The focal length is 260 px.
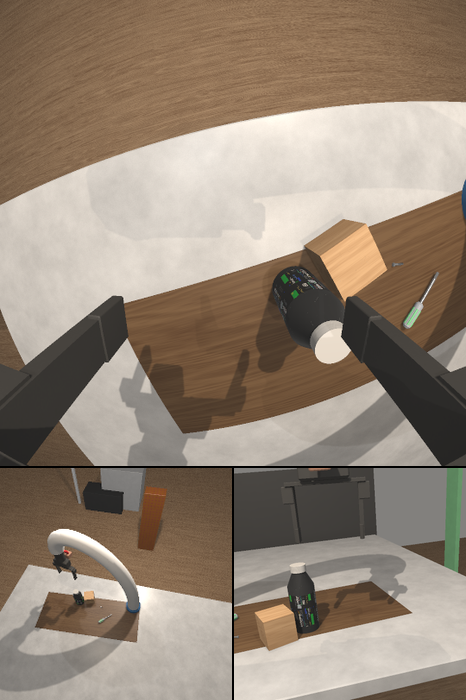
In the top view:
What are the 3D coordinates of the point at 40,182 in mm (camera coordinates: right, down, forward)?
(-1073, -281, 1182)

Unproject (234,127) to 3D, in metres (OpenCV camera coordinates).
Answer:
(0.001, -0.116, 0.275)

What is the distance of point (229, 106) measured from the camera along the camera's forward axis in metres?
1.149

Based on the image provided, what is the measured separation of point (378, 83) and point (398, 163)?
1260mm

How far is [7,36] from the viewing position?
1029 mm

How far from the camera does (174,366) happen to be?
312 millimetres

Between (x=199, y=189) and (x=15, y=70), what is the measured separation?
1.895m

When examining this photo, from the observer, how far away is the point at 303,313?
0.643 feet

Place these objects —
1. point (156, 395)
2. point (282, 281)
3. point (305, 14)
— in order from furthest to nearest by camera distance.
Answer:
point (305, 14), point (156, 395), point (282, 281)

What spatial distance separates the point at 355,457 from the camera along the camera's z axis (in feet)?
1.145

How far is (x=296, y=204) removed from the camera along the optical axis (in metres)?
0.286

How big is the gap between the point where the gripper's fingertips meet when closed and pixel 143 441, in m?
0.418

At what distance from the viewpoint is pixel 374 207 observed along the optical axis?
287 millimetres

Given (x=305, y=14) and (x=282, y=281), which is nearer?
(x=282, y=281)

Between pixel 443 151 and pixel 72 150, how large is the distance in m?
1.476

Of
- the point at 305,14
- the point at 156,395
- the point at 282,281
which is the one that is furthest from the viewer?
the point at 305,14

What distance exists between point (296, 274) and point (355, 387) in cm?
23.3

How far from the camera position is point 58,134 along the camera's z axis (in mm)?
1150

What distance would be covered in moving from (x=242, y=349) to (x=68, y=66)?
1656 mm

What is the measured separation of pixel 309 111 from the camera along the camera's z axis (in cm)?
27.3

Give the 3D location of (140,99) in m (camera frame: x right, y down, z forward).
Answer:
(-0.454, -0.663, 1.137)

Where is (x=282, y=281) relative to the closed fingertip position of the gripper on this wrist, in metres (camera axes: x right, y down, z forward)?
(0.051, 0.011, 0.160)

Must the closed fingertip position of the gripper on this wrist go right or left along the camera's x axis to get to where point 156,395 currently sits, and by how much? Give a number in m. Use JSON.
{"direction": "left", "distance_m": 0.111}

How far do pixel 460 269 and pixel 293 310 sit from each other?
0.317m

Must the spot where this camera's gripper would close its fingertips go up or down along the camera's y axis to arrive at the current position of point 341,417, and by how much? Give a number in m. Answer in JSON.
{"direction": "down", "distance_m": 0.259}

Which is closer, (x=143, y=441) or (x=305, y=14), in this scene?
(x=143, y=441)
